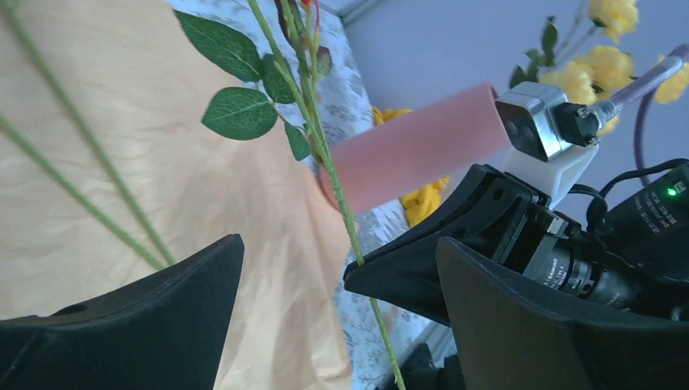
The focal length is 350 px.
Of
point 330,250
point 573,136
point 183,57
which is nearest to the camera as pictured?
point 573,136

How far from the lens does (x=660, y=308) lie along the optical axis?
240 mm

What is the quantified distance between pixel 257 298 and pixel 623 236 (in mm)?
324

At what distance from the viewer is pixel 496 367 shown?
0.300ft

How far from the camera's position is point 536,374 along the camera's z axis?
2.86 inches

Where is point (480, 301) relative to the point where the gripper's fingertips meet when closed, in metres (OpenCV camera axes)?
(0.041, 0.011, -0.048)

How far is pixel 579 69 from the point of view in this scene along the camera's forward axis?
40.6 cm

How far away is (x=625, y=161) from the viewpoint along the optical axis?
0.624m

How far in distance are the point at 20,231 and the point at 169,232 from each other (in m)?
0.108

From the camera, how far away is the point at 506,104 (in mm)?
216

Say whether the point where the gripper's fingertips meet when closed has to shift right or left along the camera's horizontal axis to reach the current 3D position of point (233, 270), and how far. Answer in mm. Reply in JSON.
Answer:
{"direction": "left", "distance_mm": 42}

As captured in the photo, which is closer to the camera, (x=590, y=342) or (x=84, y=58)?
(x=590, y=342)

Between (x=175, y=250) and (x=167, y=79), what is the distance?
195mm

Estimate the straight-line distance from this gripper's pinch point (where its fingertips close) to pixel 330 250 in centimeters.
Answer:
37.9

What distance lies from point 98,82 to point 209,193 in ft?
0.478

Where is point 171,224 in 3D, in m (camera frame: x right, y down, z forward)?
(-0.172, 0.025, 0.341)

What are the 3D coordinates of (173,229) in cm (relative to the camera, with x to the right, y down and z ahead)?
(-17.0, 3.0, 34.1)

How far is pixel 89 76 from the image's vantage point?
32.2 centimetres

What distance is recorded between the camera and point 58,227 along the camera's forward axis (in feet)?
0.879

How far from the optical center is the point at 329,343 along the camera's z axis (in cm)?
38.6

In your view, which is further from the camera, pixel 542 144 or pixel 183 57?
pixel 183 57

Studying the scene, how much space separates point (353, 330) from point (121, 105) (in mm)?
402

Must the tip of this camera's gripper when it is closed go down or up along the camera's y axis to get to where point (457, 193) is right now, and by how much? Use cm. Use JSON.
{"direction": "up", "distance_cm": 2.2}

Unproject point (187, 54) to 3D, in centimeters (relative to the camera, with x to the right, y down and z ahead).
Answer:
(-19.4, -17.6, 42.2)

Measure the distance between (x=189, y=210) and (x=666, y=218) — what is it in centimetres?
38.1

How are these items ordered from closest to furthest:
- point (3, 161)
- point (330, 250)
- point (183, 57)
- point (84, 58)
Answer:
point (3, 161) < point (84, 58) < point (183, 57) < point (330, 250)

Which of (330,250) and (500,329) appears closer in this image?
(500,329)
